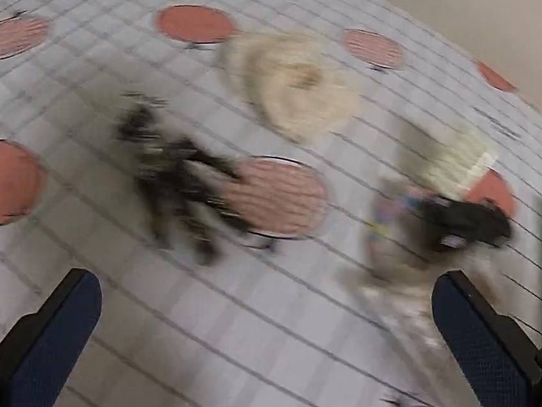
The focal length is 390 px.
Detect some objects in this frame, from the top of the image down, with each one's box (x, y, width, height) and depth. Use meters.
beige cloth scrunchie: [224, 32, 135, 111]; 0.260 m
black toy figure: [117, 94, 133, 170]; 0.200 m
black toy figure: [421, 195, 90, 57]; 0.218 m

